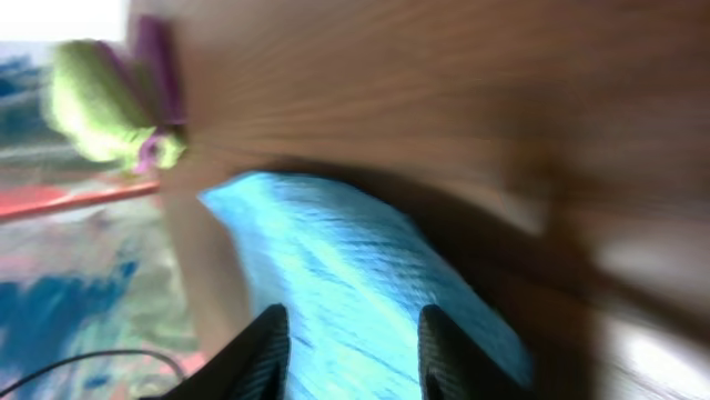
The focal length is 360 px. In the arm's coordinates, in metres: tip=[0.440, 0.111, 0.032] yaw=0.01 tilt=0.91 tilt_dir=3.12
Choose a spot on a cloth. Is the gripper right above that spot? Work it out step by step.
Cloth: pixel (366, 282)
Spot straight below the gripper: (445, 278)
Error right in the image ≈ -0.032 m
Error up in the image ≈ -0.019 m
Image right, in the arm's axes = (cos(yaw), sin(yaw)) = (cos(0.01), sin(0.01)) = (1.000, 0.010)
Image up, in the arm's axes = (-sin(yaw), cos(yaw)) = (-0.010, 1.000)
Move = error right × image right + error up × image up = -0.032 × (1.000, 0.010) + (-0.019) × (-0.010, 1.000) = (-0.032, -0.019) m
Goal = tip + move = (0.440, 0.111) + (-0.032, -0.019) = (0.408, 0.092) m
Distance to move = √((-0.032)² + (-0.019)²) = 0.037 m
Lined up (within 0.02 m)? 0.037 ≥ 0.02, so no
